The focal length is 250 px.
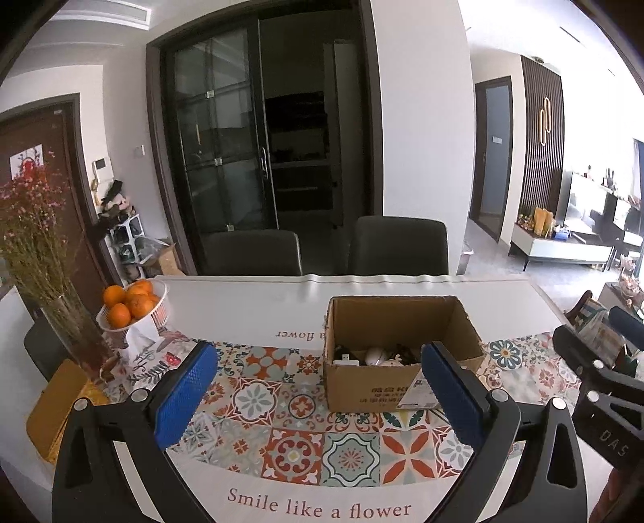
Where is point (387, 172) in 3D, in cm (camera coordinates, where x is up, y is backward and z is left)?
(59.9, -134.1, -40.0)

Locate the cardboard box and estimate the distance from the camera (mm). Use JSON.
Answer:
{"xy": [374, 388], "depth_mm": 329}

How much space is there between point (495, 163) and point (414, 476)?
13.083ft

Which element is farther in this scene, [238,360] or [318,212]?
[318,212]

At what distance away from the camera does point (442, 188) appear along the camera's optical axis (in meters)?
1.351

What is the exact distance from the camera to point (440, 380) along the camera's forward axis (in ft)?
0.295

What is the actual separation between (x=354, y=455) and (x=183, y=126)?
1.990 meters

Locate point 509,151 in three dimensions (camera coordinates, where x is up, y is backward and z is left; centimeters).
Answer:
(139.0, -194.0, -217.4)

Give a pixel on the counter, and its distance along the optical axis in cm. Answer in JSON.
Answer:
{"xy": [250, 298], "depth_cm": 70.1}

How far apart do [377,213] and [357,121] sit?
63.3 cm

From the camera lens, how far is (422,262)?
86.7 cm

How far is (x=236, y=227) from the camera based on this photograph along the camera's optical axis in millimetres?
1785

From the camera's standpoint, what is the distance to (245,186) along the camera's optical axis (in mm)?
1600

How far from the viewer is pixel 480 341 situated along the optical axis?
11.98 inches

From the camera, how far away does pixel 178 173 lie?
152.4 cm

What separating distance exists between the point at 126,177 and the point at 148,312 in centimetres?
170.4

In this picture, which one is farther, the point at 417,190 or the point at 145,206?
the point at 145,206

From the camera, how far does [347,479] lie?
0.278 metres

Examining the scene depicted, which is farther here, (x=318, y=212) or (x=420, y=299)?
(x=318, y=212)

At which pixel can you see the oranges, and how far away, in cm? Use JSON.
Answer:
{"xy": [129, 302], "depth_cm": 52.6}

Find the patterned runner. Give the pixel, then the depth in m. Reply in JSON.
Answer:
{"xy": [294, 447], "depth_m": 0.335}
